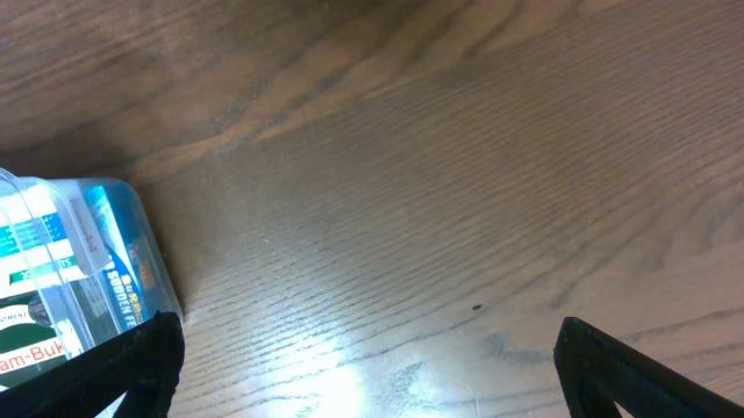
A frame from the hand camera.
can u tell if the container seen at (86, 286) is left or right of gripper

left

The container seen at (86, 286): still ahead of the fingertips after they advance 2.5 inches in the direction they face?

yep

